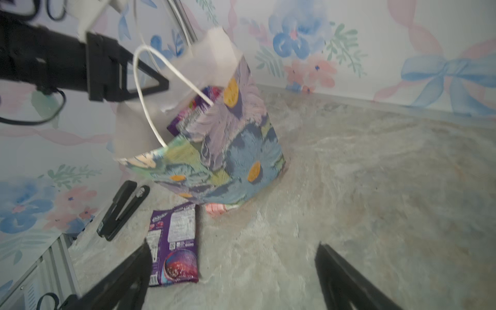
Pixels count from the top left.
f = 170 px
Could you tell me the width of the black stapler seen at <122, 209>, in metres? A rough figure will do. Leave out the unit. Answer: 0.06
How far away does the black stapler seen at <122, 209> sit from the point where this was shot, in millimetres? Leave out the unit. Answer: 471
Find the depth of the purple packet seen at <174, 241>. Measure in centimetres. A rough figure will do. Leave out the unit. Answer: 36
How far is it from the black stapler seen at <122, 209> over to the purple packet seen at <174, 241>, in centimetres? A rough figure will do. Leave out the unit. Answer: 21
